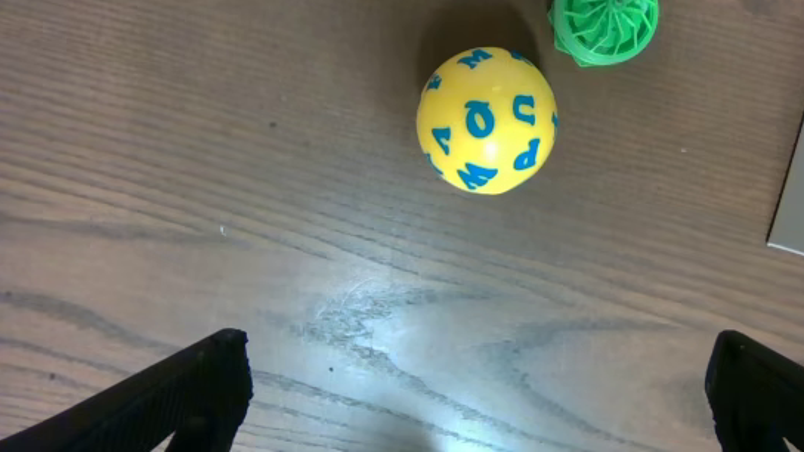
If the image were rotated a full 360 degrees, which side would the round green ribbed toy @ <605, 9> be on, left or right? Format: JSON
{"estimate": "right"}

In pixel coordinates where y counts downward from the top row, which of the yellow ball @ <486, 117> or the round green ribbed toy @ <605, 9> has the larger y value? Format: JSON
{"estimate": "the yellow ball"}

Pulling the round green ribbed toy @ <605, 9> to centre it in the picture: is the trailing edge its left or right side? Format: JSON
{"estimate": "right"}

If a loop walks image rows from top to bottom, which of the round green ribbed toy @ <605, 9> or the yellow ball @ <486, 117> does it hit first? Format: JSON
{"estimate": "the round green ribbed toy"}

